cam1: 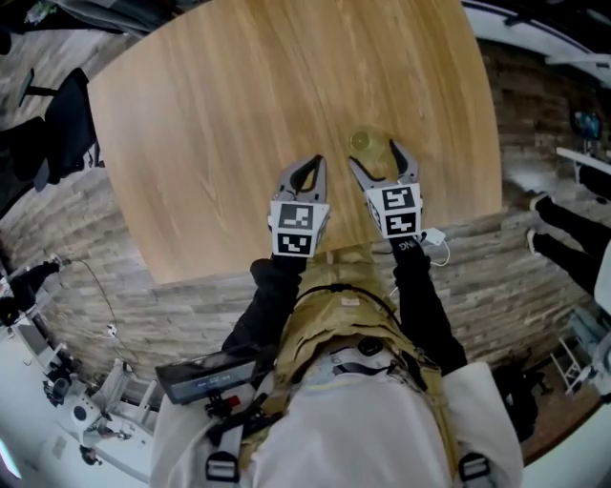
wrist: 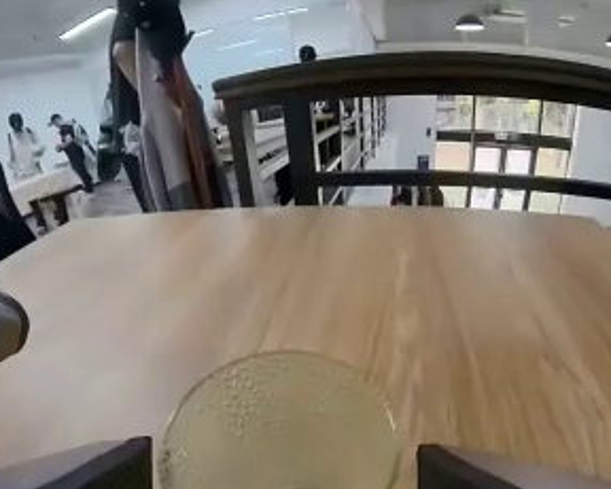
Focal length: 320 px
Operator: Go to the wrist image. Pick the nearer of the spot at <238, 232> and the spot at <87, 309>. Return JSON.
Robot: {"value": "spot at <87, 309>"}
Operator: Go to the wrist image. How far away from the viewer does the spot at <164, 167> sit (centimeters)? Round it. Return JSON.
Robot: {"value_cm": 95}
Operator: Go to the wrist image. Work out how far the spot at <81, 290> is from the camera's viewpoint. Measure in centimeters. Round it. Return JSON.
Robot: {"value_cm": 38}
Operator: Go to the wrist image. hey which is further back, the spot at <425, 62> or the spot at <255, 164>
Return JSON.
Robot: {"value": "spot at <255, 164>"}
